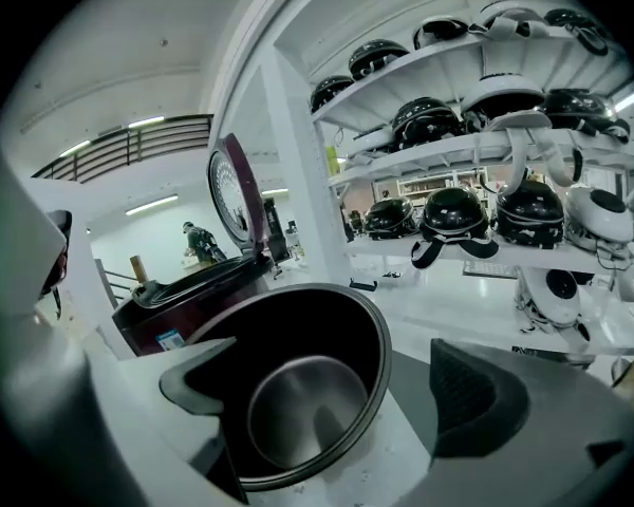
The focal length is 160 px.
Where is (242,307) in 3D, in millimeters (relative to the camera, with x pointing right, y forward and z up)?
(-119, 234, -85)

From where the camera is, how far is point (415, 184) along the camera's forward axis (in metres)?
4.69

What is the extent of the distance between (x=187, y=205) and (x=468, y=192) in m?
4.99

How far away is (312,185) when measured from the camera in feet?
3.11

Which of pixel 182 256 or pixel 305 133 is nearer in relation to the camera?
pixel 305 133

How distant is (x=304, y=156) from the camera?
908 mm

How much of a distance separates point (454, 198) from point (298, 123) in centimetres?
98.0

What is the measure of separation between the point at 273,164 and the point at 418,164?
3455 mm

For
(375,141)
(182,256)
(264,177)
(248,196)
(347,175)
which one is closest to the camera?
(248,196)

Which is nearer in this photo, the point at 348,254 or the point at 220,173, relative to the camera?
the point at 220,173

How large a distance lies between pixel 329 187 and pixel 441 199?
62.5 centimetres

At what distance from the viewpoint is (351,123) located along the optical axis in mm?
974

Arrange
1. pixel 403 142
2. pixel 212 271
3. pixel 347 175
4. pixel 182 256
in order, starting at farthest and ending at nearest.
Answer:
pixel 182 256
pixel 347 175
pixel 403 142
pixel 212 271

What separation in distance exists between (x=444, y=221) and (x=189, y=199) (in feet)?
16.11

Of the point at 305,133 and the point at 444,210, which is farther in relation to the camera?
the point at 305,133

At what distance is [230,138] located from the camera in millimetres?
276

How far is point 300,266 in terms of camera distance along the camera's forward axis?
1.76m

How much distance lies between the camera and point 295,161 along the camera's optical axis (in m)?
0.92

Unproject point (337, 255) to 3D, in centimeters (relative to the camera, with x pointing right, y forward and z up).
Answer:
(14.0, 108.0, -1.1)

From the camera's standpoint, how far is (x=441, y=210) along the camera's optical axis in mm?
603

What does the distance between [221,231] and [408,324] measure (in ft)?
15.04

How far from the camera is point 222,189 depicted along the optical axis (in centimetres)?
41.1

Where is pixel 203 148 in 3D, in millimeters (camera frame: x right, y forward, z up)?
(-2246, 2534, 2090)
